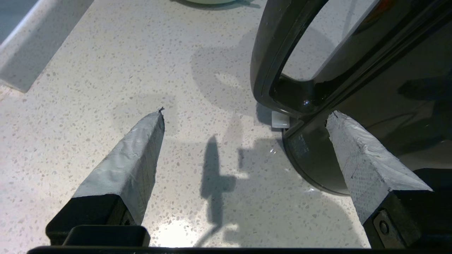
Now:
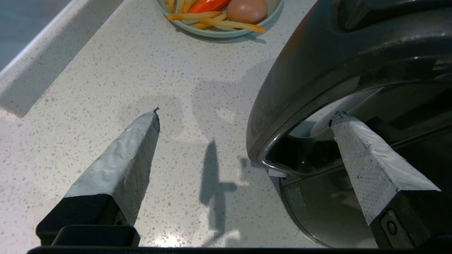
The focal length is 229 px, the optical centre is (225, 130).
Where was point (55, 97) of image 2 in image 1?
[56, 72]
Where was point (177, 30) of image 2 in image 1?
[171, 0]
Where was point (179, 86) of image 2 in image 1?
[178, 54]
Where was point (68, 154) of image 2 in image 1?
[75, 125]
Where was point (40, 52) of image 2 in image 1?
[37, 24]
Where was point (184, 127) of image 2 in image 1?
[186, 92]
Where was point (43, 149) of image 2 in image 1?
[50, 121]
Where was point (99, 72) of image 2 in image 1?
[97, 45]
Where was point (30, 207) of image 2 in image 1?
[44, 176]
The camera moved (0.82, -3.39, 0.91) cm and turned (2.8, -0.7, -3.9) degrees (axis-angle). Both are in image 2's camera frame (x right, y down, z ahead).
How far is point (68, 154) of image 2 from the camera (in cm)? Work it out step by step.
Same point in image 1: (75, 125)
Lens distortion: small
With the camera's turn undone = (75, 125) rotated by (-2.8, 0.7, 3.9) degrees = (79, 126)
Shift in y = 126 - 154 = -28 px
Pixels from centre = 126 - 130 = -4 px
Depth = (focal length * move down - pixels from centre * move ahead) / shift = (229 * (-3.39) - (-4) * 0.91) / (-28) = (-776.31 - (-3.64)) / (-28) = -772.67 / (-28) = 27.6 cm
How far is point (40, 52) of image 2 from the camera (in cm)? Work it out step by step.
Same point in image 1: (37, 24)
Lens distortion: small
With the camera's turn undone = (37, 24) rotated by (-2.8, 0.7, 3.9) degrees = (53, 26)
Shift in y = 26 - 52 = -26 px
Pixels from centre = 26 - 130 = -104 px
Depth = (focal length * move down - pixels from centre * move ahead) / shift = (229 * (-3.39) - (-104) * 0.91) / (-26) = (-776.31 - (-94.64)) / (-26) = -681.67 / (-26) = 26.2 cm
